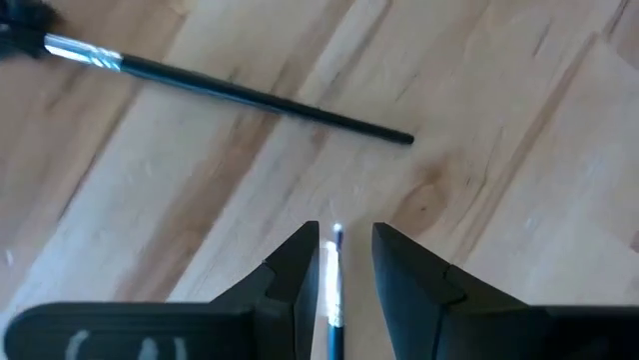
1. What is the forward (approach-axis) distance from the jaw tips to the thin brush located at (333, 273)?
1.0 cm
